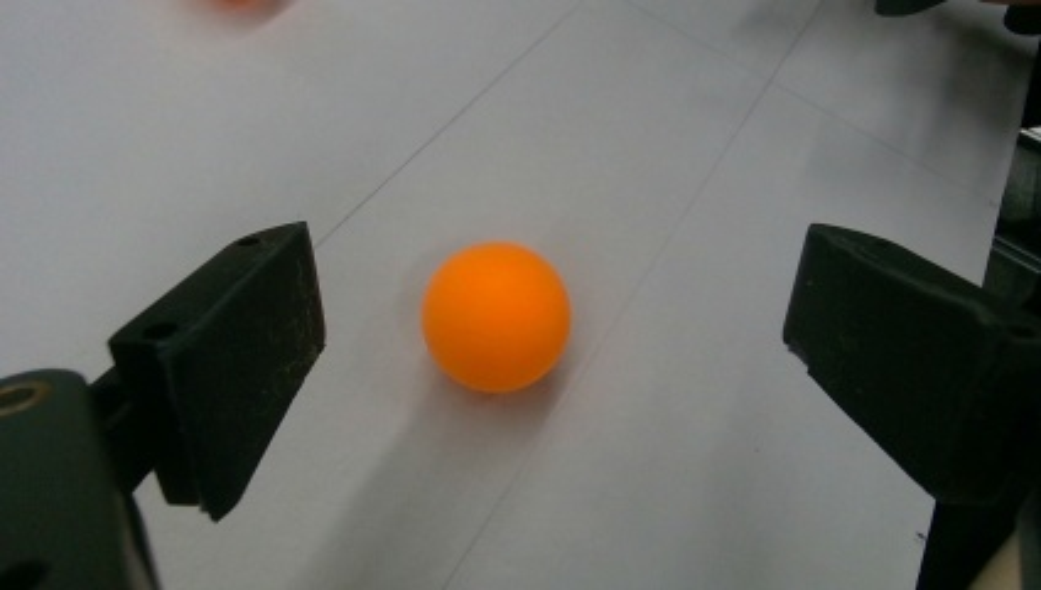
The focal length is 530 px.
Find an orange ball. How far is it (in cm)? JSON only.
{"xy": [497, 308], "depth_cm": 12.8}
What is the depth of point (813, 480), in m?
0.16
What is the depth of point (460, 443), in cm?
14.9
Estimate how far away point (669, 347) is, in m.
0.17
